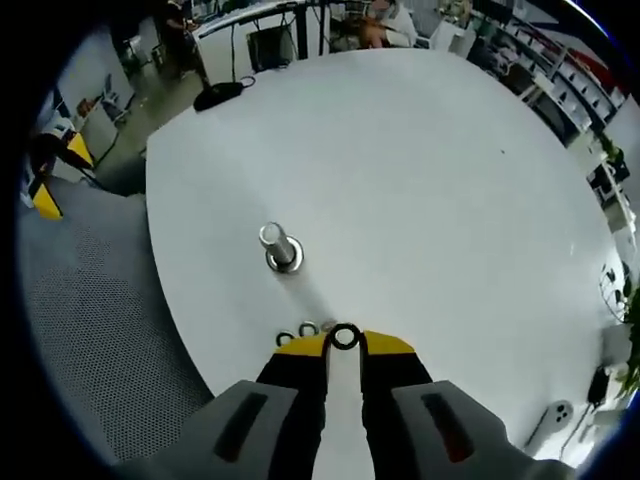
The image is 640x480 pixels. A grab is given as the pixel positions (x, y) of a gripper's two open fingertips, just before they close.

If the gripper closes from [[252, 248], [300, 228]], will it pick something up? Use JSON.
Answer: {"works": true}

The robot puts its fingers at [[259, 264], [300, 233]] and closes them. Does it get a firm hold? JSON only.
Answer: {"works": true}

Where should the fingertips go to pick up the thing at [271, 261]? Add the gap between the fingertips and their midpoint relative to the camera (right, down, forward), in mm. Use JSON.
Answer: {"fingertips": [[260, 262], [299, 234]], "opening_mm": 41, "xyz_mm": [-46, 6, 177]}

